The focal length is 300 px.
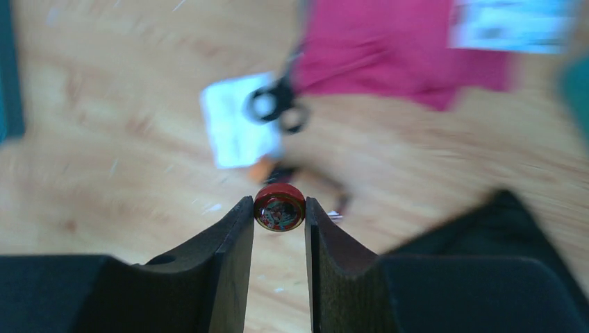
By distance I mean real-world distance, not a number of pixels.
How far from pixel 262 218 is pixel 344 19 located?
0.202 metres

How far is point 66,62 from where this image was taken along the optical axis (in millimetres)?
331

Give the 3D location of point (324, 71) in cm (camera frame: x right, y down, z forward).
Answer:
(2.9, -8.4, 26.6)

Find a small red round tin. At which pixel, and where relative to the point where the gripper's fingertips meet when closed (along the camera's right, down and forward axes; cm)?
(278, 207), offset (0.0, 0.0, -0.8)

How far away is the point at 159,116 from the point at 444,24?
0.296 metres

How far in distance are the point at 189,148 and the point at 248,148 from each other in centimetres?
7.0

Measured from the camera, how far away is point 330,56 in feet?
0.858

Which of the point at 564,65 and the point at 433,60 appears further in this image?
the point at 564,65

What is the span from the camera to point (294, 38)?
297 millimetres

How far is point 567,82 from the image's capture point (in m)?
0.277

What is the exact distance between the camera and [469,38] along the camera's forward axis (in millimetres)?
254

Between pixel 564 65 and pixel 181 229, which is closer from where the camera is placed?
pixel 564 65

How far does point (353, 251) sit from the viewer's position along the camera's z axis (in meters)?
0.080

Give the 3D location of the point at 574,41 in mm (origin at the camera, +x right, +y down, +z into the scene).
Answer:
(257, -112, 270)

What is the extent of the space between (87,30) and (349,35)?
0.918 ft

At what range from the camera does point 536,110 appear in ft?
0.937

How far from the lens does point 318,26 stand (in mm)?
266

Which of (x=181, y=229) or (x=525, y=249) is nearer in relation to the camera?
(x=525, y=249)
